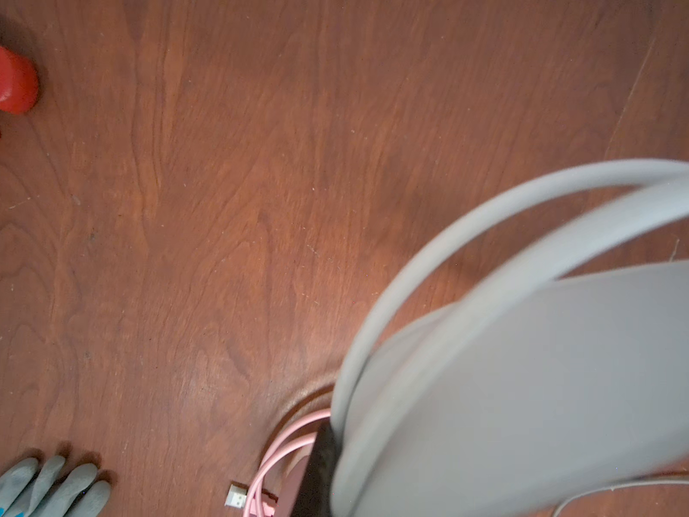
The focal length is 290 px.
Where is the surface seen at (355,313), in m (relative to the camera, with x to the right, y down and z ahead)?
(0.009, 0.044, 0.246)

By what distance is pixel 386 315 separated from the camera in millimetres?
87

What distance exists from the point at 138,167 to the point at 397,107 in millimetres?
200

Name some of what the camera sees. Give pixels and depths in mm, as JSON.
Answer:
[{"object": "blue-grey glove", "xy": [43, 488], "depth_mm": 226}]

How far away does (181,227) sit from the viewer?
22.7cm

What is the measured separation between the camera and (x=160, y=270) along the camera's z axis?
9.09 inches

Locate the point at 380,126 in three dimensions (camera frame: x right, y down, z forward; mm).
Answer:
(27, -94, 227)

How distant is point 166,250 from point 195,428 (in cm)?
14.9

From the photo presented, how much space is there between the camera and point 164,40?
20.9 centimetres

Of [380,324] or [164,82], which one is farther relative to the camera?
[164,82]

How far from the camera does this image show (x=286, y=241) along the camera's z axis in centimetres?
23.4

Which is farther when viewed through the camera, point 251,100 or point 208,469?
point 208,469

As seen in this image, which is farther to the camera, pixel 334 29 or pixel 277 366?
pixel 277 366

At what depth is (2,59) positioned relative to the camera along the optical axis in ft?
0.619

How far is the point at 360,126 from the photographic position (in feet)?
0.741

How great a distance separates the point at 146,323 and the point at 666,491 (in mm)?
528

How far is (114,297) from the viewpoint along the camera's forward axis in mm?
231

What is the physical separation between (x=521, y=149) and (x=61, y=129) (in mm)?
348
